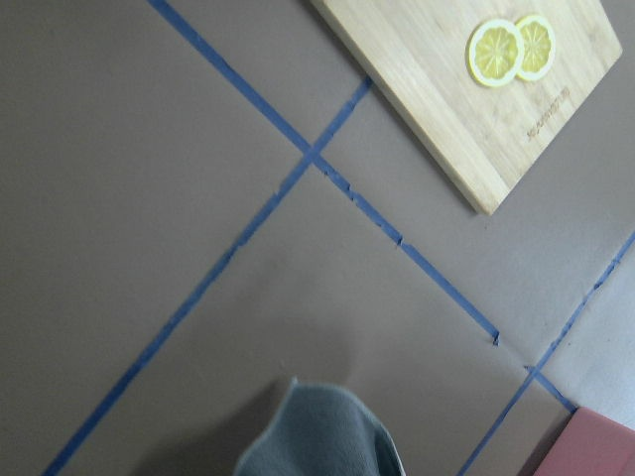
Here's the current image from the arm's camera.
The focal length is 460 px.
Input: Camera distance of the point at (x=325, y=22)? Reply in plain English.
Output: The point at (x=325, y=22) is at a depth of 38.8 cm.
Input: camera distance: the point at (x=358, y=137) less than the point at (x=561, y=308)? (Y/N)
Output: Y
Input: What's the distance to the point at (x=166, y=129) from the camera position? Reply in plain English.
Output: Relative to the camera, the point at (x=166, y=129) sits at a depth of 35.9 cm.
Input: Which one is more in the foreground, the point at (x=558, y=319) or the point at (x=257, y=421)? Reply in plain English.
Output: In the depth comparison of the point at (x=558, y=319) and the point at (x=257, y=421), the closer one is the point at (x=257, y=421).
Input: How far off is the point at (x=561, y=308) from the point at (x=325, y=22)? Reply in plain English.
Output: The point at (x=325, y=22) and the point at (x=561, y=308) are 43.3 cm apart.
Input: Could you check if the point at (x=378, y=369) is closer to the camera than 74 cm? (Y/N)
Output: Y
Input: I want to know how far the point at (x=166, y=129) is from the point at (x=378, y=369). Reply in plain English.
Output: The straight-line distance between the point at (x=166, y=129) and the point at (x=378, y=369) is 31.0 cm.
